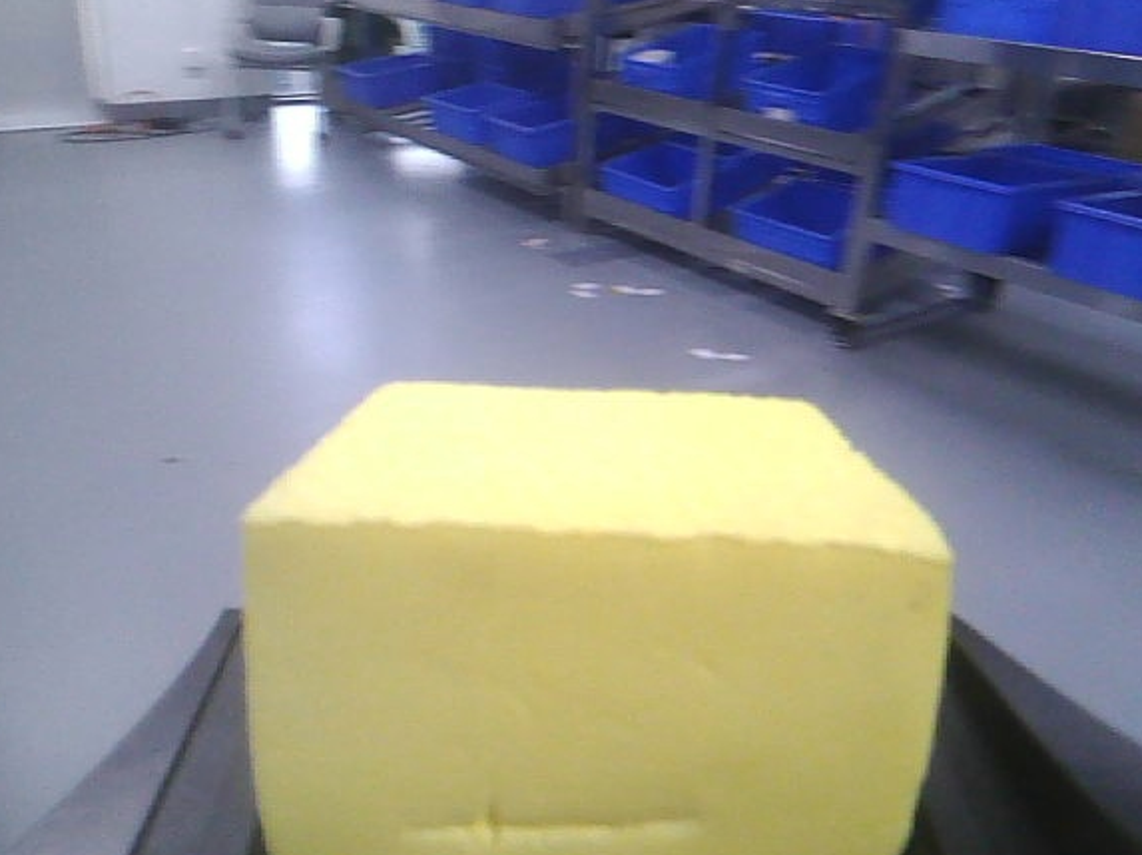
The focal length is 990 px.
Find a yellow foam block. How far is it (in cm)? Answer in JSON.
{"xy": [594, 652], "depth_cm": 7.7}
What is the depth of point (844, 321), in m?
2.868
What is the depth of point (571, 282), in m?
3.250
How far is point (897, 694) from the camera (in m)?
0.080
